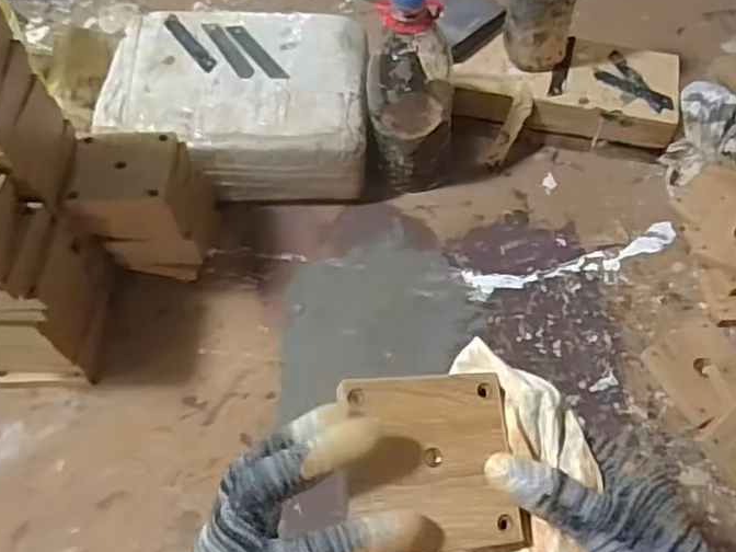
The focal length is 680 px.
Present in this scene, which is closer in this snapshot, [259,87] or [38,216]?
[38,216]

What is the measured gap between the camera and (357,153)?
0.68m

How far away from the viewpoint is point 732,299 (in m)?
0.65

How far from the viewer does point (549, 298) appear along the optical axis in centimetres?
68.6

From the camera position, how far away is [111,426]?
628mm

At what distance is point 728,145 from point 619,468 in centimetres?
53.6

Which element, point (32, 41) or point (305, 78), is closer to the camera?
point (305, 78)

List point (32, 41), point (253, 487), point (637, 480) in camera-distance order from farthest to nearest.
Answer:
point (32, 41)
point (637, 480)
point (253, 487)

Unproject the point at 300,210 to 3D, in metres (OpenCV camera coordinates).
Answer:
(-0.071, -0.072, 0.750)

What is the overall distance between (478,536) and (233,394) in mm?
369

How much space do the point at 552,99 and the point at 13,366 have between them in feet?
1.95

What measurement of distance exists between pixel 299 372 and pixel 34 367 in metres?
0.24

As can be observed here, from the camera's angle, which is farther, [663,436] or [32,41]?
[32,41]

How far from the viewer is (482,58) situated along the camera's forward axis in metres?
0.76

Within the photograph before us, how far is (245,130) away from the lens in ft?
2.23

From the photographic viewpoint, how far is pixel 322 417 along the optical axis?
0.31 meters

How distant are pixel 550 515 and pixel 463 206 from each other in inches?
18.80

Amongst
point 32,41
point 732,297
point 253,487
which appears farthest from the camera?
point 32,41

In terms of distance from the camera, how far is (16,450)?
62.4 cm

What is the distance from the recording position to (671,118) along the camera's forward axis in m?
0.71

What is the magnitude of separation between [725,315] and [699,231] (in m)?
0.09

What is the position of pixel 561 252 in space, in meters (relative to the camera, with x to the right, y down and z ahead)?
(0.209, -0.025, 0.717)

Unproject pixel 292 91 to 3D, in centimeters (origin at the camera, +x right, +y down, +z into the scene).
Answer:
(-7.5, -19.0, 70.3)
